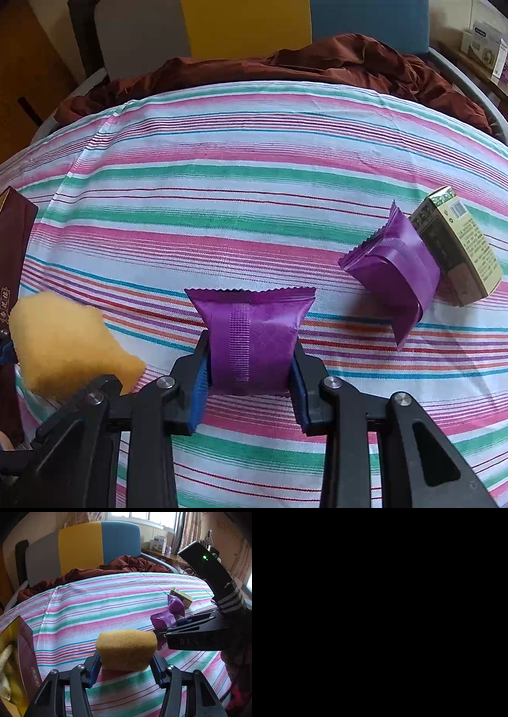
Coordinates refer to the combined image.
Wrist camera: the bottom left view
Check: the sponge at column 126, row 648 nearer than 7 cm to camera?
No
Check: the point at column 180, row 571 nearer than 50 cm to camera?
No
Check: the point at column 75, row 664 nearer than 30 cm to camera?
Yes
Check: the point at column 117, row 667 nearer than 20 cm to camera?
Yes
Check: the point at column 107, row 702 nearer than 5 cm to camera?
No
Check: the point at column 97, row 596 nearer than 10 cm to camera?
No
